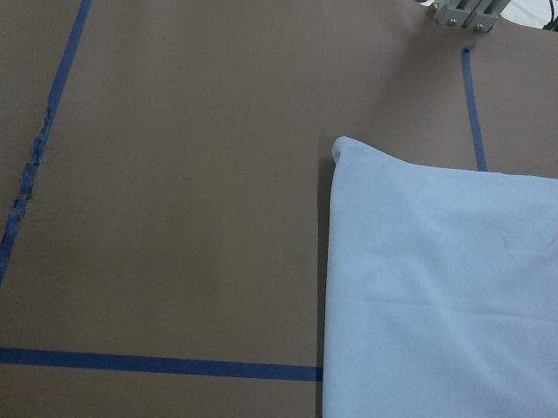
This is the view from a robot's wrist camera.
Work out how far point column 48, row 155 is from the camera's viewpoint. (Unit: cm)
approx. 33 centimetres
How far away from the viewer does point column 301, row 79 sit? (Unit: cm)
approx. 40 centimetres
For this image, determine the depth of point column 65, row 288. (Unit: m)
approx. 0.29 metres
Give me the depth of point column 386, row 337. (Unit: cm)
approx. 31 centimetres
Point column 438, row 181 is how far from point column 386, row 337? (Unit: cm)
approx. 16 centimetres
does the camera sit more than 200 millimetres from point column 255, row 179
yes
